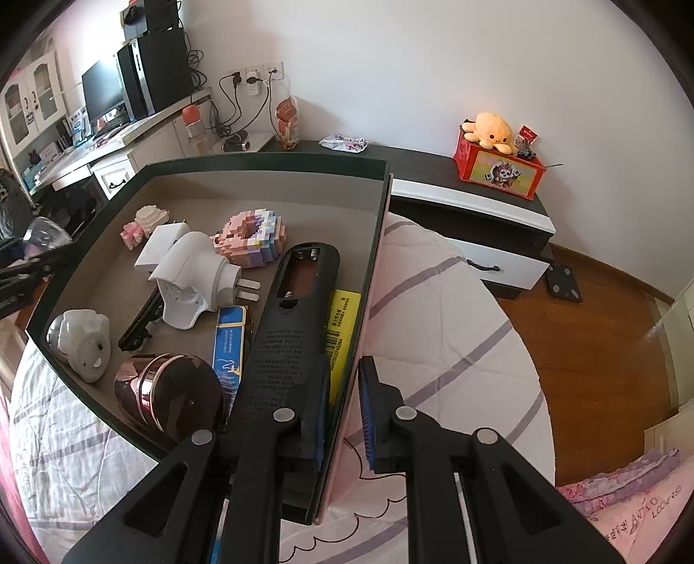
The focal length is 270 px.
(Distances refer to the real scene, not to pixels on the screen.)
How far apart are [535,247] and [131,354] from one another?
113.0 centimetres

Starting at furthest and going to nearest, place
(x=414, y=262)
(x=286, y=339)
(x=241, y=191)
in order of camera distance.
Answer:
(x=241, y=191)
(x=414, y=262)
(x=286, y=339)

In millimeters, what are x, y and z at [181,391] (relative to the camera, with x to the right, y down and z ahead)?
(-72, 42, 99)

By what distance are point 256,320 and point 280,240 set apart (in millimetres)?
67

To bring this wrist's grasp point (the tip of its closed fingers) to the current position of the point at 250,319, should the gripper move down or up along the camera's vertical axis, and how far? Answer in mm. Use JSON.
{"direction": "up", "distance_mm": 23}

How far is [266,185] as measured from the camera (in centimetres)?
23.0

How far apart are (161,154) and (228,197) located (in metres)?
0.86

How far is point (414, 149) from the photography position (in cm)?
98.0

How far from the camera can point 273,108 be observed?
0.92 m

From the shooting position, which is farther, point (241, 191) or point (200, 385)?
point (241, 191)

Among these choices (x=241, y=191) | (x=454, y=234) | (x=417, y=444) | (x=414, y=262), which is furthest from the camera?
(x=454, y=234)

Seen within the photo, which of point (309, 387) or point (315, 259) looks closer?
point (309, 387)

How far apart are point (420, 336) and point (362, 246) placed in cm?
8.6

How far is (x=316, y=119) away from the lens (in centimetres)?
94.3

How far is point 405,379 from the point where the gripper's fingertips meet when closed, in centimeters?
4.4

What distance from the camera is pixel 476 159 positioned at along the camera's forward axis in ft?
2.48

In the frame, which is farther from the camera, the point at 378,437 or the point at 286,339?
the point at 286,339

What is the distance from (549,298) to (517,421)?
1296 mm

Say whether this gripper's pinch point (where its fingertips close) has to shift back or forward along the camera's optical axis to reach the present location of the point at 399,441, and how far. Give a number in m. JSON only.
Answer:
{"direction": "back", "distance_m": 0.060}

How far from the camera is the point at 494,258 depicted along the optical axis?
877mm

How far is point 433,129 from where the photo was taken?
0.89 metres

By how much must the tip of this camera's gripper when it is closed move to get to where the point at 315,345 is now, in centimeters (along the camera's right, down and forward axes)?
(-1.5, -1.1, 0.9)

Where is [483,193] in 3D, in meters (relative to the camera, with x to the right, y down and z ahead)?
(0.507, -0.372, 0.809)

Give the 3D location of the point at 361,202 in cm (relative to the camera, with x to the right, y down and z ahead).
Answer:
(1.7, -8.3, 22.4)

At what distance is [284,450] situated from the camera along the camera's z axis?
0.07 meters

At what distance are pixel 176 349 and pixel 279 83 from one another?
44.59 inches

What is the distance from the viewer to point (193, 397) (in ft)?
0.34
